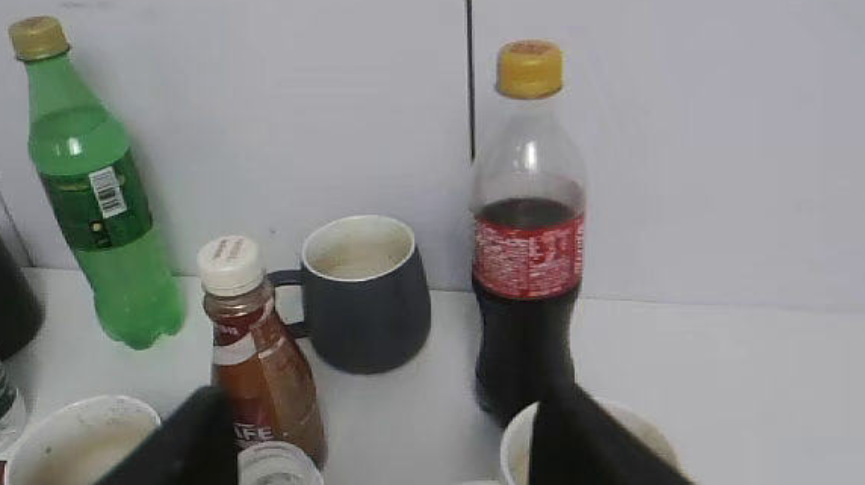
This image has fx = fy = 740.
What does the bottle at pixel (79, 148) measure across (centimetres)? Just the number.
5.6

What does the bottle at pixel (79, 148) measure lengthwise (centimetres)? Just the number.
23.0

Give the 3D distance separating the cup at pixel (68, 451) and the bottle at pixel (79, 148). Use centimetres. Just the number.
18.2

